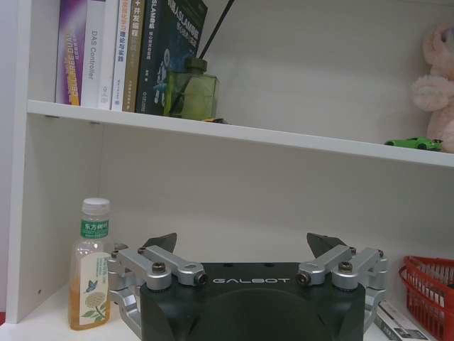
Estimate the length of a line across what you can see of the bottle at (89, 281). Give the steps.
True size ≈ 20.8 cm
Edge pixels: (88, 328), (93, 198)
Size in pixels = sqrt((93 - 88)^2 + (328 - 198)^2) = 130 px
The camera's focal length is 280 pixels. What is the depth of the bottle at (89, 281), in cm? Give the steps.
Distance from the camera = focal length * true size / size in pixels = 280 * 20.8 / 130 = 44.8 cm
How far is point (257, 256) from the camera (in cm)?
66.4
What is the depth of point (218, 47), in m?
0.615
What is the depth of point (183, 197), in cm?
65.3
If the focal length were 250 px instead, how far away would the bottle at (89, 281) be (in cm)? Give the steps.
Distance from the camera = focal length * true size / size in pixels = 250 * 20.8 / 130 = 40.0 cm
